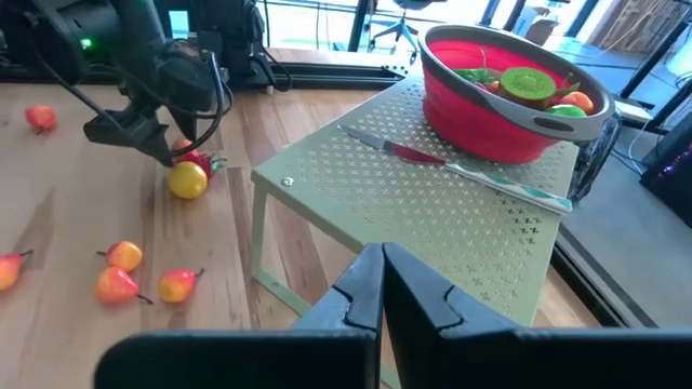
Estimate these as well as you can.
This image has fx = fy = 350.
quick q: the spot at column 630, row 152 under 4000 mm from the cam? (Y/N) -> Y.
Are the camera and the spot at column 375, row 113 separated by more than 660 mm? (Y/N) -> N.
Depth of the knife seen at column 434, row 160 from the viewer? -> I'd estimate 337 mm.
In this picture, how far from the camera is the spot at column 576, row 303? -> Depth: 449 mm.
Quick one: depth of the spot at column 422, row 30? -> Roughly 359 mm.
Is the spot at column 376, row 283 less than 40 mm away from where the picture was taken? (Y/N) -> N.
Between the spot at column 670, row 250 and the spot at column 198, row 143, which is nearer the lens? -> The spot at column 198, row 143 is in front.
